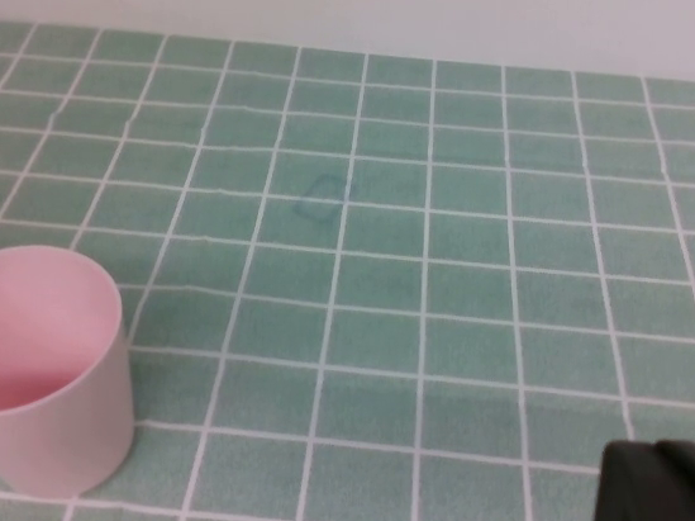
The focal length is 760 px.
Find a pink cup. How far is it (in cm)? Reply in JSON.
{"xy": [43, 413], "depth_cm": 27.6}
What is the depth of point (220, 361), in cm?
39.4
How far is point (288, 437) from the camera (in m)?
0.365
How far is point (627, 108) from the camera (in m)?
0.549
